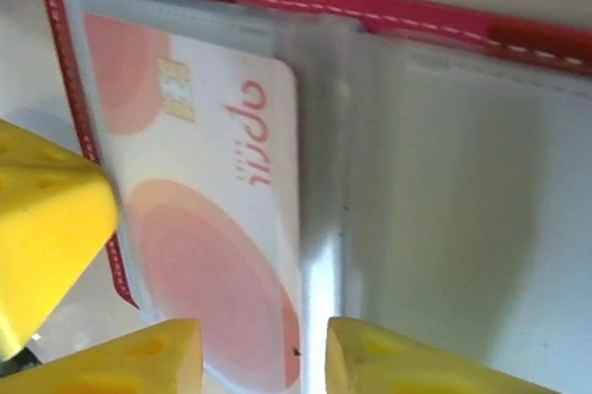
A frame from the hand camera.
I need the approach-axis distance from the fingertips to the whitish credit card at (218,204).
2.1cm.
